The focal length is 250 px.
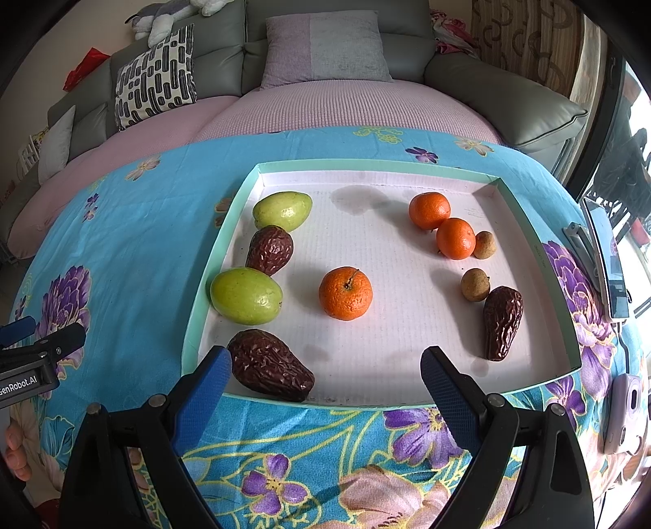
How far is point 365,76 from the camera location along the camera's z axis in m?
0.550

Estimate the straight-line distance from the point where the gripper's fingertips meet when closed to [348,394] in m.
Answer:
0.041

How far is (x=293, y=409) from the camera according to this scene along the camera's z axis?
0.140 meters

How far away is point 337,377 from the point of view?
0.151 meters

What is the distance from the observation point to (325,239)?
0.213 m

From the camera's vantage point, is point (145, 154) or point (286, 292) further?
point (145, 154)

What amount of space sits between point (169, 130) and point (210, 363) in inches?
27.28

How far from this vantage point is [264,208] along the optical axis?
19.4cm

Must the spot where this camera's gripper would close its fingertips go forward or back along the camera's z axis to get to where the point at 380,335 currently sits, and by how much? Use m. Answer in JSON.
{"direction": "forward", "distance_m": 0.035}

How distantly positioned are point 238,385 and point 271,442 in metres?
0.044

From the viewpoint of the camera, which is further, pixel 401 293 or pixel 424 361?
pixel 401 293

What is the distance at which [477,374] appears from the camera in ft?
0.468

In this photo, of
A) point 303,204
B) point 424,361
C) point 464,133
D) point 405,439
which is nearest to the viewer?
point 424,361

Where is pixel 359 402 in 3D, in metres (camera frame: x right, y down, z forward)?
(0.022, 0.077, 0.141)

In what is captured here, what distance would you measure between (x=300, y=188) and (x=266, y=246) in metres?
0.109

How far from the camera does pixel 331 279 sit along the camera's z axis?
15.9cm

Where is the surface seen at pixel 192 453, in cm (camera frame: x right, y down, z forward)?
(-8.8, 11.6, 11.9)

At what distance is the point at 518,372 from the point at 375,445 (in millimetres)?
121

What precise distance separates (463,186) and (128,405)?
15.51 inches

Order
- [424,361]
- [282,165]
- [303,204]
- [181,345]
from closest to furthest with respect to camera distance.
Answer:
[424,361] < [181,345] < [303,204] < [282,165]

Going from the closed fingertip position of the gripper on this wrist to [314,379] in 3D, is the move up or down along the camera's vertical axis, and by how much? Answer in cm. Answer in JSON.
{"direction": "down", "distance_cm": 2.3}

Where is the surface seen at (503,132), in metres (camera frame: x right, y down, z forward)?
(0.413, -0.341, 0.388)

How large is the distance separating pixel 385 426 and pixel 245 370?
91 millimetres

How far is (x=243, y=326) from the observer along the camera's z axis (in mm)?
172

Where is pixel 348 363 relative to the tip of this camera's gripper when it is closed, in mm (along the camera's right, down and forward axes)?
(15, 18, 26)

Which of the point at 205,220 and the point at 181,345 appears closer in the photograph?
the point at 181,345

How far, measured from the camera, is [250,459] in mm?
120
